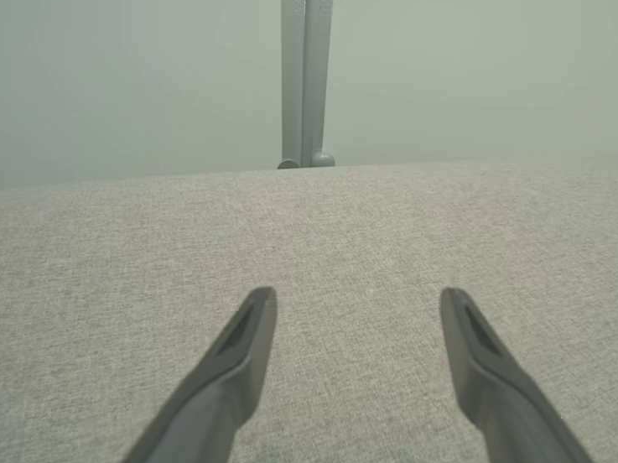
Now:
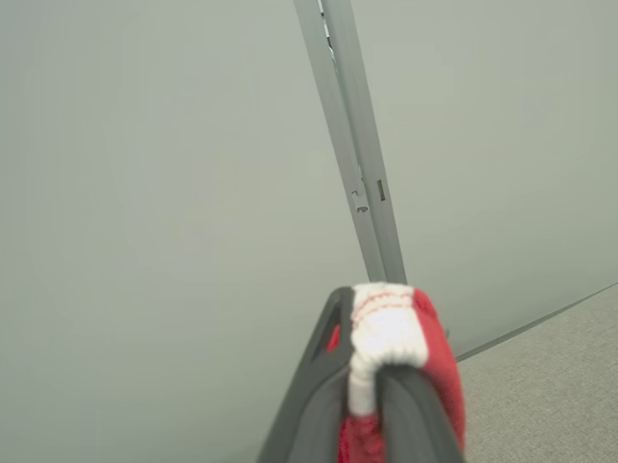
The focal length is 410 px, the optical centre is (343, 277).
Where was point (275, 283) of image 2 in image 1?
[167, 46]
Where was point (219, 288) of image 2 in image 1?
[91, 19]
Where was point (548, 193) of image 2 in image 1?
[498, 81]
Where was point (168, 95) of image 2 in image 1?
out of view
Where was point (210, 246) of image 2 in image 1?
out of view
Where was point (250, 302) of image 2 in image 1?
[129, 57]
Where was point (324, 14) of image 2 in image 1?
out of view
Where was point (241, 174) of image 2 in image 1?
out of view
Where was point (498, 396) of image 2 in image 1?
[380, 175]
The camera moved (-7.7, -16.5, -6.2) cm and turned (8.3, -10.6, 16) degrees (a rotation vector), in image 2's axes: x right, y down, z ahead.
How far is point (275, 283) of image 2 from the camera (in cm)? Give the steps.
Same point in image 1: (167, 46)
Lens distortion: small
Without the rotation = (167, 46) rotated by (-8.3, 10.6, -16) degrees = (216, 170)
Parallax in y = 170 - 283 = -113 px
Pixels from centre = 170 - 277 = -107 px
Depth = (focal length × move down - pixels from centre × move ahead) / parallax = (410 × (-16.5) - (-107) × (-6.2)) / (-113) = (-6765 - 663.4) / (-113) = -7428.4 / (-113) = 65.7 cm
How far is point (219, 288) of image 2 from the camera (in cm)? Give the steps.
Same point in image 1: (91, 19)
Lens distortion: too large to triangulate
Estimated depth ≈ 61.4 cm
